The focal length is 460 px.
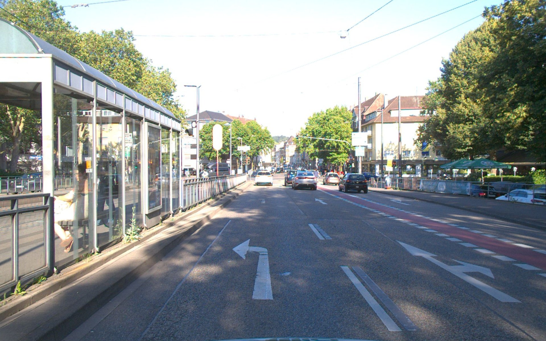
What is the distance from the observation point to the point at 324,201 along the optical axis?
24.0m

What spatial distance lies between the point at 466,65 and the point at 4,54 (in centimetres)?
5493

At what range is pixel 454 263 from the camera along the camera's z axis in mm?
7840

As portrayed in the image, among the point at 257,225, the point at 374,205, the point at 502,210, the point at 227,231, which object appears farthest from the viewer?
the point at 374,205

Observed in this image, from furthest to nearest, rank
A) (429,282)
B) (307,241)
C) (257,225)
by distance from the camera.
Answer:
(257,225), (307,241), (429,282)

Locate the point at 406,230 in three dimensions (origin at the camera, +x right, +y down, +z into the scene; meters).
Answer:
(3.45, 1.60, 12.29)

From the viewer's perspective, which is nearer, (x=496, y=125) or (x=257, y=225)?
(x=257, y=225)

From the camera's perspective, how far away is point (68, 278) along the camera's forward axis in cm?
551

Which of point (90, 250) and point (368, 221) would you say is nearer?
point (90, 250)

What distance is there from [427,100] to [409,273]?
76132mm

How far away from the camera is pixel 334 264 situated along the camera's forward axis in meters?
7.66

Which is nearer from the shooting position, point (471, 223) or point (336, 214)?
point (471, 223)

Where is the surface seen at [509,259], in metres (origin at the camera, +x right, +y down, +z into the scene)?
(4.17, 1.58, 8.26)

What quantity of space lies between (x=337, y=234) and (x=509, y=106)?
2468 cm

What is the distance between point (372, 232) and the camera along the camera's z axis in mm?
11740

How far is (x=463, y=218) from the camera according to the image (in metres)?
15.7

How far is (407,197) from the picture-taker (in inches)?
1127

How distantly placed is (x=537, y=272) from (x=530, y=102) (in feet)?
93.4

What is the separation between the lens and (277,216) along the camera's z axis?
15.7 meters

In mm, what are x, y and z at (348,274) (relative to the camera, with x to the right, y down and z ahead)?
(1058, 1520, 6861)

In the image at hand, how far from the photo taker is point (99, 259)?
6.69 metres

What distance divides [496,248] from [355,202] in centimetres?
1415

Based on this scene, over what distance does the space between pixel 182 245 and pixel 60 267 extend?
3.61 m
